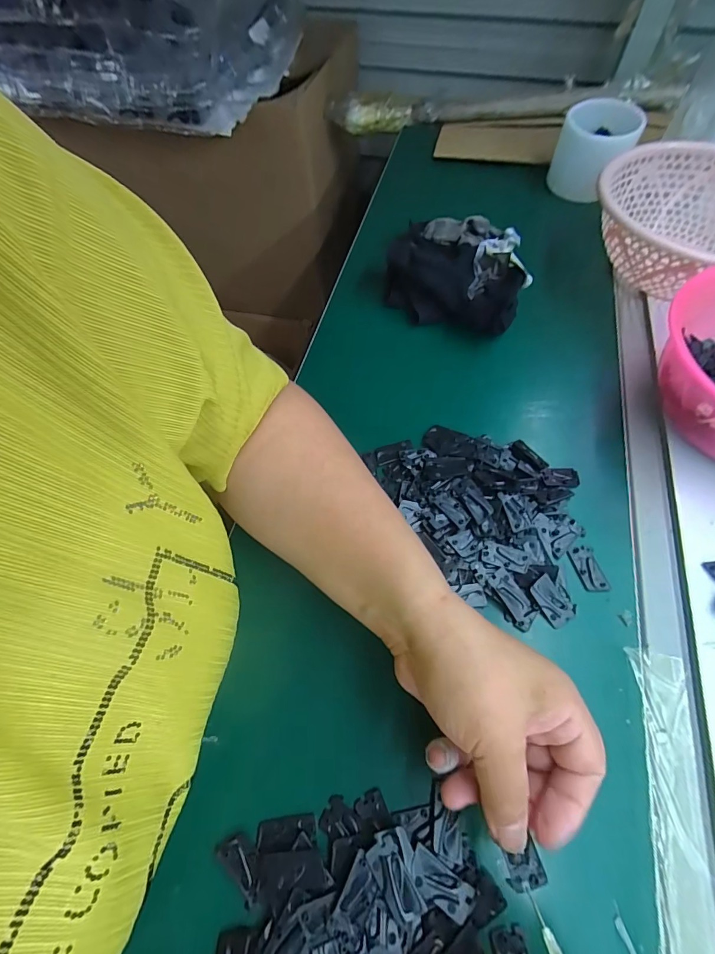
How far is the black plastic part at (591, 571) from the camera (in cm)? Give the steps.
Endpoints: (575, 546), (600, 592)
Actual size ≈ 3.8 cm
Size in the image = √((600 - 575)² + (592 - 546)²) = 52 px
Focal length ≈ 410 px
Depth = focal length · actual size / size in the image = 410 · 3.8 / 52 = 30.0 cm
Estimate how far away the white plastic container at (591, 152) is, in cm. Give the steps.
Endpoints: (612, 98), (578, 203)
Actual size ≈ 13.9 cm
Size in the image = √((612 - 578)² + (203 - 98)²) = 110 px
Depth = focal length · actual size / size in the image = 410 · 13.9 / 110 = 51.8 cm
